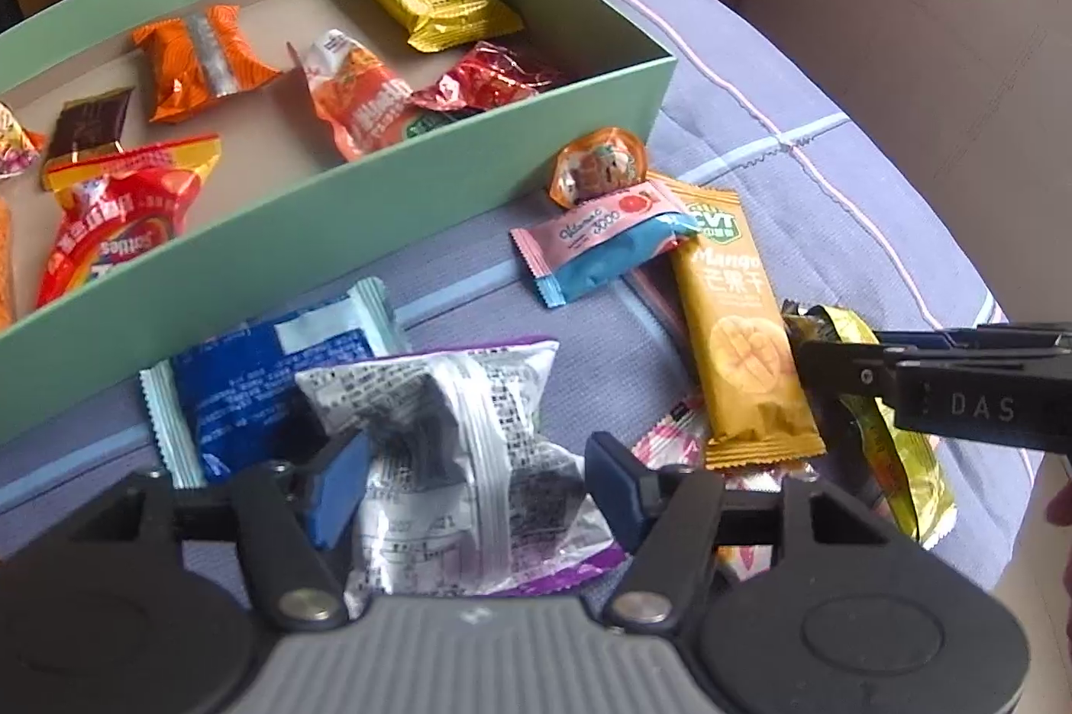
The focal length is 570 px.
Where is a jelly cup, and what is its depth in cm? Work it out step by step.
Pixel: (594, 168)
Opposite edges: (584, 137), (605, 194)
Span in pixels = √((605 - 584)² + (194 - 137)²) = 61 px
Actual span ≈ 2.6 cm
Distance = focal length × actual span / span in pixels = 570 × 2.6 / 61 = 24.3 cm
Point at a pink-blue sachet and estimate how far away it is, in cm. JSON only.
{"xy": [606, 244], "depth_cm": 21.8}
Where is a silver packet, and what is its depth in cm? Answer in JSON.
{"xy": [460, 447], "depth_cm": 14.1}
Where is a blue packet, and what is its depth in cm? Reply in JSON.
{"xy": [238, 387], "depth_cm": 17.7}
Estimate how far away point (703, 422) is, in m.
0.19
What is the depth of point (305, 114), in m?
0.26
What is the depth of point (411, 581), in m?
0.14
